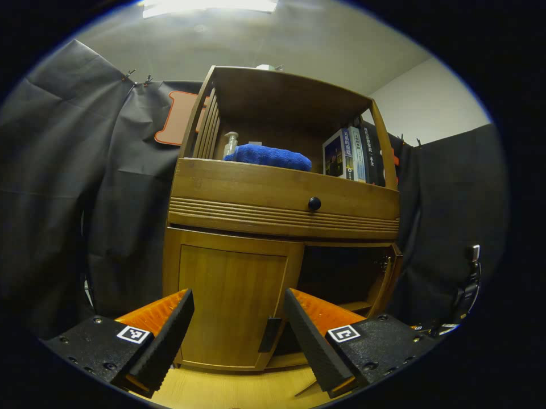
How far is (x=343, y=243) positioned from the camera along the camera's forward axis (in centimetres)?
35.4

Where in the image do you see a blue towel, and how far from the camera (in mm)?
(268, 156), 366 mm

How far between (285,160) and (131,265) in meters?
0.689

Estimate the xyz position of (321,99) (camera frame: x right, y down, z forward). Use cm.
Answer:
(19.4, -42.7, 54.1)

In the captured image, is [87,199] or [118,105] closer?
[87,199]

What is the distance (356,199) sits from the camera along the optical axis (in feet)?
1.160

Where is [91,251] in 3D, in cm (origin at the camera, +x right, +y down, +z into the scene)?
(-60.3, 18.8, 36.2)

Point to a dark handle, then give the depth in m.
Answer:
(269, 334), 0.312 m

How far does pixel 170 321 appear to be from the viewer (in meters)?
0.075

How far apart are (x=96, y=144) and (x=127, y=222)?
14.32 inches

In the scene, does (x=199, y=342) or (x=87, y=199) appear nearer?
(x=199, y=342)

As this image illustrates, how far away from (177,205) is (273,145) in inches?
21.32

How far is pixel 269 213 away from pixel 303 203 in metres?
0.066

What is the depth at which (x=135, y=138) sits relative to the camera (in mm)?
544

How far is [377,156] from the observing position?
474 mm

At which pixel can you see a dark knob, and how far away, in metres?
(314,203), 0.326 metres

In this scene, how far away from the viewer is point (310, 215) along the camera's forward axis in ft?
1.092

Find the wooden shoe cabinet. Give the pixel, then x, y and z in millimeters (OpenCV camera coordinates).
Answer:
(273, 187), at (2, -34, 321)

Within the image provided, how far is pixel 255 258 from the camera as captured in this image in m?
0.316

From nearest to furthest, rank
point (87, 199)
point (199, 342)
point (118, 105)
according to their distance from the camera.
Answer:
point (199, 342) < point (87, 199) < point (118, 105)

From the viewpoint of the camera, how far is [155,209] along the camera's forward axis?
0.585 m
